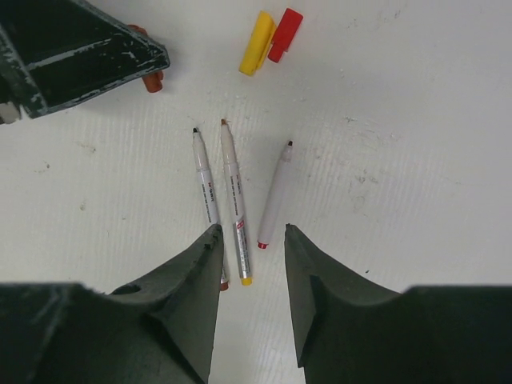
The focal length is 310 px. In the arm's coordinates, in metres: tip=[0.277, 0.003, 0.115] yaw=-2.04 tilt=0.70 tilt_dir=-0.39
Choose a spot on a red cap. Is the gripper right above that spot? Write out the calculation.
Red cap: at (292, 19)
Spot straight below the gripper: (263, 194)
Error right in the picture ≈ 0.019 m
Error up in the picture ≈ 0.122 m
Picture right, in the arm's axes = (cos(yaw), sin(yaw)) = (cos(-2.04), sin(-2.04)) = (-0.452, -0.892)
Picture up, in the arm's axes = (-sin(yaw), cos(yaw)) = (0.892, -0.452)
Move = error right × picture right + error up × picture up = 0.019 × (-0.452, -0.892) + 0.122 × (0.892, -0.452) = (0.100, -0.072) m
Target = tip + move = (0.277, 0.003) + (0.100, -0.072) = (0.377, -0.069) m
Length of the move = √(0.100² + (-0.072)²) = 0.123 m
Lined up (within 0.02 m)? 0.123 ≥ 0.02, so no
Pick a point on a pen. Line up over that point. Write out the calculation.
Pen: at (232, 172)
Spot straight below the gripper: (263, 194)
Error right in the picture ≈ -0.023 m
Error up in the picture ≈ 0.017 m
Picture right, in the arm's axes = (cos(yaw), sin(yaw)) = (cos(-2.04), sin(-2.04)) = (-0.452, -0.892)
Picture up, in the arm's axes = (-sin(yaw), cos(yaw)) = (0.892, -0.452)
Move = error right × picture right + error up × picture up = -0.023 × (-0.452, -0.892) + 0.017 × (0.892, -0.452) = (0.026, 0.013) m
Target = tip + move = (0.277, 0.003) + (0.026, 0.013) = (0.303, 0.016) m
Length of the move = √(0.026² + 0.013²) = 0.029 m
Lined up already (within 0.02 m)? 0.029 ≥ 0.02, so no
